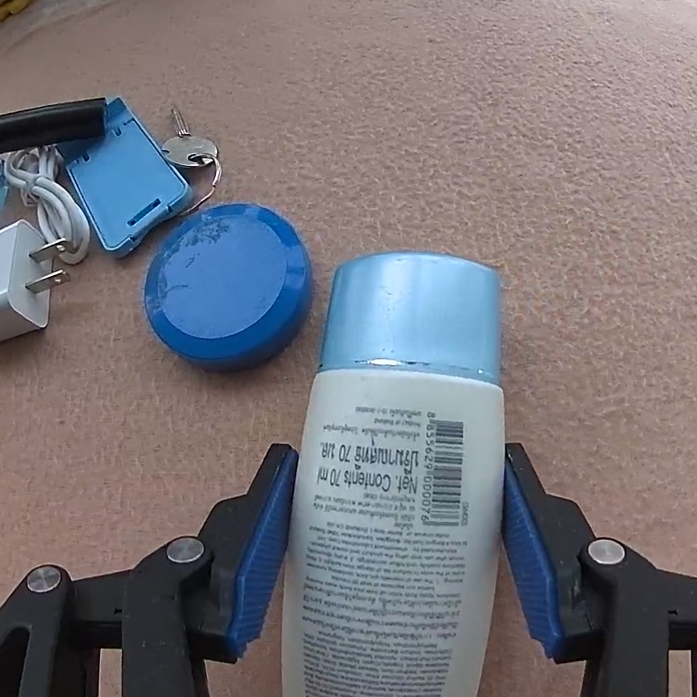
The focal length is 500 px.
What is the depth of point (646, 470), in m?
0.122
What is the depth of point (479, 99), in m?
0.174
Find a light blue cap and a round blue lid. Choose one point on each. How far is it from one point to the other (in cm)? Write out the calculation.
Light blue cap: at (424, 312), depth: about 10.2 cm
Round blue lid: at (228, 280), depth: about 13.0 cm
Offset in the image plane: about 5.2 cm
Depth offset = 13.0 - 10.2 = 2.8 cm
Distance = sqrt(offset in the image plane^2 + depth offset^2) = sqrt(5.2^2 + 2.8^2) = 5.9 cm
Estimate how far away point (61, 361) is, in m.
0.136
